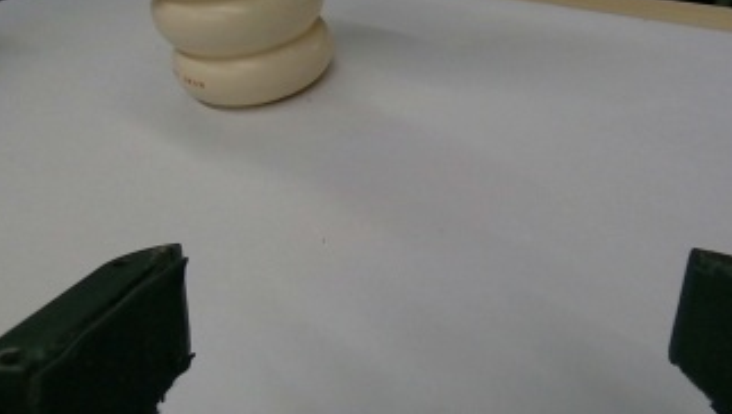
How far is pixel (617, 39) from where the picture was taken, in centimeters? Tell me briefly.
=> From the lens, pixel (617, 39) is about 32.1 centimeters away.
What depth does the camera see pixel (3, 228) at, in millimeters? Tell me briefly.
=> Measured from the camera, pixel (3, 228) is 251 millimeters away.
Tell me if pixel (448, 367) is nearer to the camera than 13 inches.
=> yep
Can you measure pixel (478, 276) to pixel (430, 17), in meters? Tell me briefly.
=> Pixel (478, 276) and pixel (430, 17) sit about 0.259 meters from each other.
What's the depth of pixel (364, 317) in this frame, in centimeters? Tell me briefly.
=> The depth of pixel (364, 317) is 18.3 centimeters.
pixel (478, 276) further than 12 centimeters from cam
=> yep
